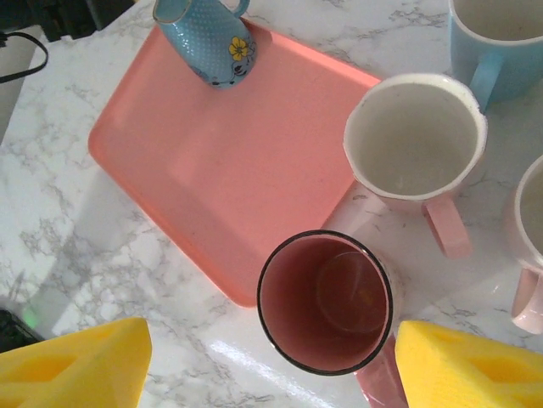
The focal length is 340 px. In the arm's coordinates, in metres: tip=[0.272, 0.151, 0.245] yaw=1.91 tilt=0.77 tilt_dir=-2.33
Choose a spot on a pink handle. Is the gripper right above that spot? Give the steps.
Pink handle: at (379, 382)
Going straight down, the gripper lands at: (379, 303)
Error right in the picture ~ 0.010 m
Error up in the picture ~ -0.040 m
Picture right, in the arm's axes = (cos(yaw), sin(yaw)) = (cos(1.91), sin(1.91)) = (-0.333, 0.943)
Picture up, in the arm's axes = (-sin(yaw), cos(yaw)) = (-0.943, -0.333)
Move = error right * picture right + error up * picture up = 0.010 * (-0.333, 0.943) + (-0.040) * (-0.943, -0.333) = (0.034, 0.023) m
Target = tip + move = (0.272, 0.151) + (0.034, 0.023) = (0.306, 0.174) m
Distance to move = sqrt(0.034**2 + 0.023**2) = 0.041 m
Lined up (within 0.02 m)? 0.041 >= 0.02, so no
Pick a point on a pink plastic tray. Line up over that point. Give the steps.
Pink plastic tray: at (236, 169)
Going straight down, the gripper lands at: (379, 303)
Error right in the picture ~ -0.149 m
Error up in the picture ~ 0.147 m
Picture right, in the arm's axes = (cos(yaw), sin(yaw)) = (cos(1.91), sin(1.91)) = (-0.333, 0.943)
Picture up, in the arm's axes = (-sin(yaw), cos(yaw)) = (-0.943, -0.333)
Move = error right * picture right + error up * picture up = -0.149 * (-0.333, 0.943) + 0.147 * (-0.943, -0.333) = (-0.089, -0.189) m
Target = tip + move = (0.272, 0.151) + (-0.089, -0.189) = (0.183, -0.038) m
Distance to move = sqrt((-0.089)**2 + (-0.189)**2) = 0.209 m
Lined up already (within 0.02 m)? 0.209 >= 0.02, so no
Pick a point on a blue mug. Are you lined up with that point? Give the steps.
Blue mug: at (208, 34)
Going straight down, the gripper lands at: (379, 303)
Error right in the picture ~ -0.141 m
Error up in the picture ~ 0.268 m
Picture right, in the arm's axes = (cos(yaw), sin(yaw)) = (cos(1.91), sin(1.91)) = (-0.333, 0.943)
Picture up, in the arm's axes = (-sin(yaw), cos(yaw)) = (-0.943, -0.333)
Move = error right * picture right + error up * picture up = -0.141 * (-0.333, 0.943) + 0.268 * (-0.943, -0.333) = (-0.206, -0.222) m
Target = tip + move = (0.272, 0.151) + (-0.206, -0.222) = (0.066, -0.071) m
Distance to move = sqrt((-0.206)**2 + (-0.222)**2) = 0.303 m
Lined up (within 0.02 m)? 0.303 >= 0.02, so no
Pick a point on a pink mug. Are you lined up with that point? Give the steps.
Pink mug: at (328, 297)
Going straight down, the gripper lands at: (379, 303)
Error right in the picture ~ -0.045 m
Error up in the picture ~ 0.005 m
Picture right, in the arm's axes = (cos(yaw), sin(yaw)) = (cos(1.91), sin(1.91)) = (-0.333, 0.943)
Picture up, in the arm's axes = (-sin(yaw), cos(yaw)) = (-0.943, -0.333)
Move = error right * picture right + error up * picture up = -0.045 * (-0.333, 0.943) + 0.005 * (-0.943, -0.333) = (0.010, -0.044) m
Target = tip + move = (0.272, 0.151) + (0.010, -0.044) = (0.282, 0.107) m
Distance to move = sqrt(0.010**2 + (-0.044)**2) = 0.045 m
Lined up (within 0.02 m)? 0.045 >= 0.02, so no
